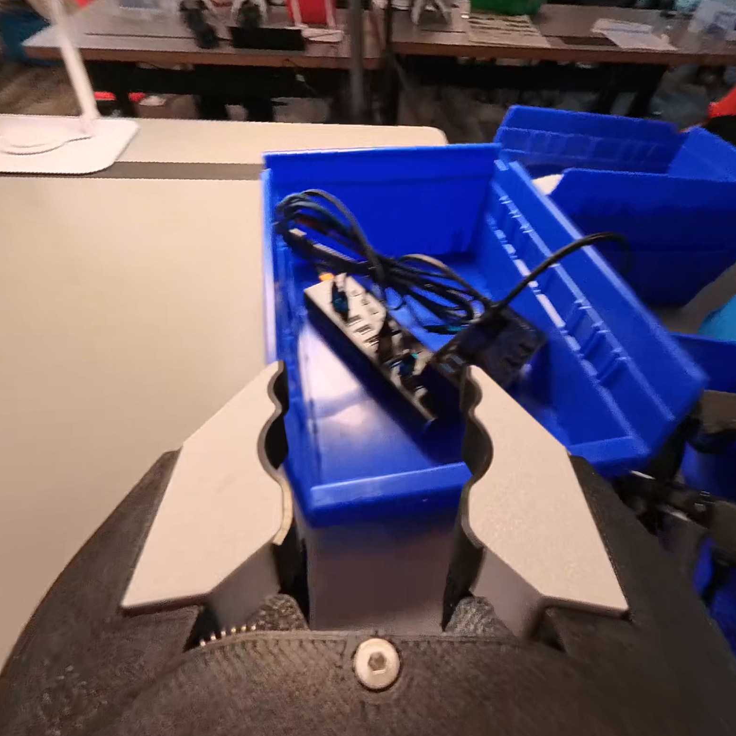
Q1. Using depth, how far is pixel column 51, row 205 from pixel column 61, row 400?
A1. ~30.2 centimeters

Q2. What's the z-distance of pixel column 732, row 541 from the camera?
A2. ~23.2 centimeters

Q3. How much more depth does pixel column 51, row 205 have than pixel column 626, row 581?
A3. ~40.7 centimeters

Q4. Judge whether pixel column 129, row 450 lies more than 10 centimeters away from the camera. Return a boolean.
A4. true

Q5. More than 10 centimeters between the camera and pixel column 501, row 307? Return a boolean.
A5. true

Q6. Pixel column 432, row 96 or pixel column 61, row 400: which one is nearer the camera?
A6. pixel column 61, row 400

